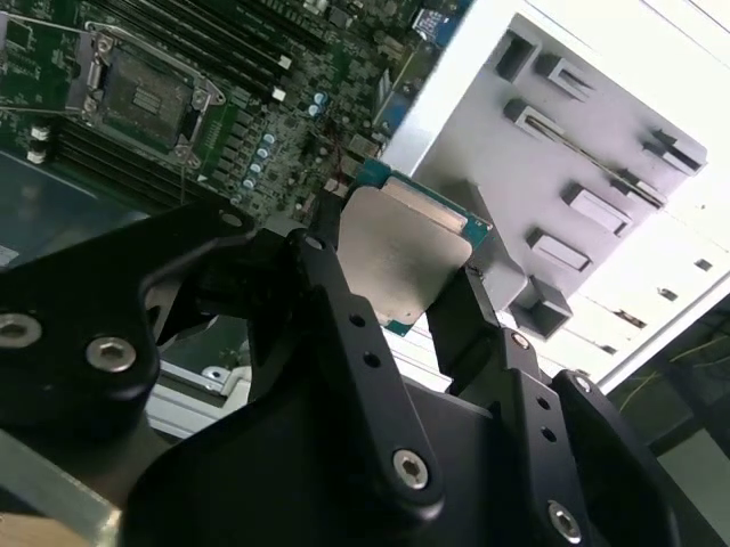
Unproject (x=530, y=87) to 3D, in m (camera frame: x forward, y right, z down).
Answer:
(0.334, 0.125, -0.137)

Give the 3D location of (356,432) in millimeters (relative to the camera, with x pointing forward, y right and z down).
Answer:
(63, -1, 23)

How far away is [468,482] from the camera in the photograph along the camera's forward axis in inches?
2.85

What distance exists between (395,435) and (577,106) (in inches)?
13.82

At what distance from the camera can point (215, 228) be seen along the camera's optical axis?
98 mm

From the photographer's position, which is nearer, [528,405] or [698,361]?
[528,405]

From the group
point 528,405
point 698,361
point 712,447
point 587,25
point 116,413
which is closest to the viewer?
point 116,413

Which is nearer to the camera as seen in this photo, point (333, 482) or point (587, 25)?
point (333, 482)

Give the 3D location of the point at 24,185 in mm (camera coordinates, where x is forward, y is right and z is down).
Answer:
(336, -255, -65)

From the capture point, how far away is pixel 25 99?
33.6cm

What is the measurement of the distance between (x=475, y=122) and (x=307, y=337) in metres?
0.31

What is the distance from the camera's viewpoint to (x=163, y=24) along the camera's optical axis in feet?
1.00

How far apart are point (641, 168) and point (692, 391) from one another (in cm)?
149.0

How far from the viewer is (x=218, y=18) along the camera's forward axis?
30.4 centimetres

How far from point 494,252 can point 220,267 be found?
20.0 cm

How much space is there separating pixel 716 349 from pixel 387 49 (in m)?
1.72

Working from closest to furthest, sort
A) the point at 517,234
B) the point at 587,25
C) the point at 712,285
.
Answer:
the point at 587,25, the point at 517,234, the point at 712,285

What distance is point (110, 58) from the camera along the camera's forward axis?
31.7 cm

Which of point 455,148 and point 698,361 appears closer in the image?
point 455,148

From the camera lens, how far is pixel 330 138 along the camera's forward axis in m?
0.34

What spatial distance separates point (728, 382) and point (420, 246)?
1.92m

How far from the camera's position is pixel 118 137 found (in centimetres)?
34.6

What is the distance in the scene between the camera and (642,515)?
8.4cm
